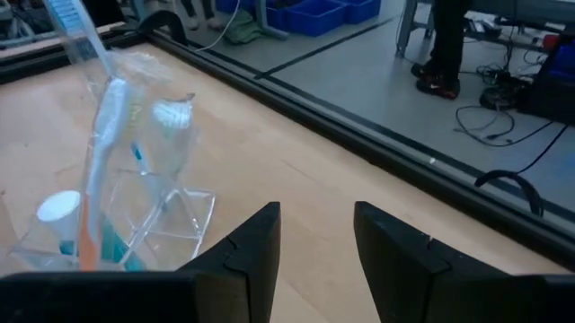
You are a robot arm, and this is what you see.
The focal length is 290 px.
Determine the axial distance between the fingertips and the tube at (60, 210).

4.5 cm

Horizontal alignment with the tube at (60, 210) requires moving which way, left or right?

Left

